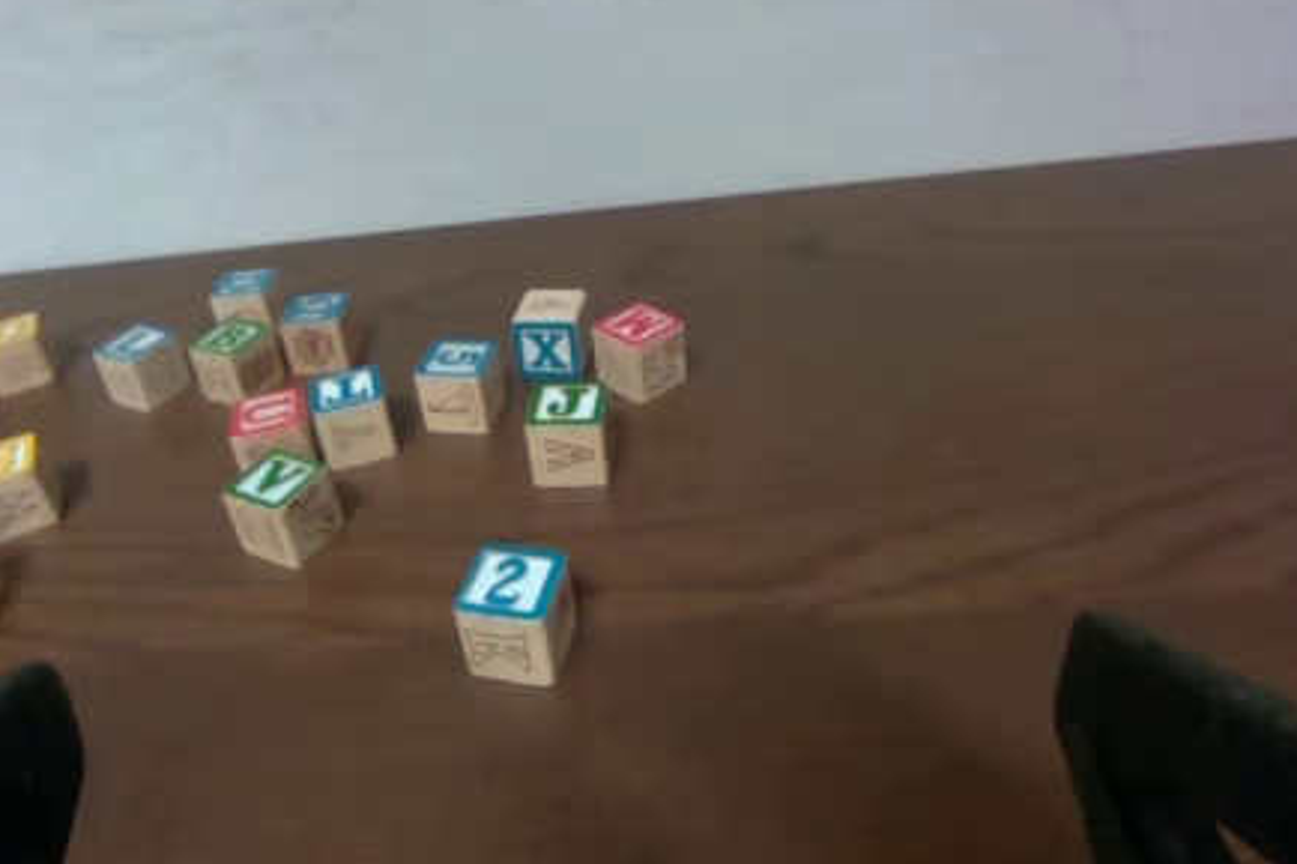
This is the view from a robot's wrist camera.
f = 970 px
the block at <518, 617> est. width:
40 millimetres.
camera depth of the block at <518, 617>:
291 millimetres.
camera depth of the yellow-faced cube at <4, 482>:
394 millimetres.
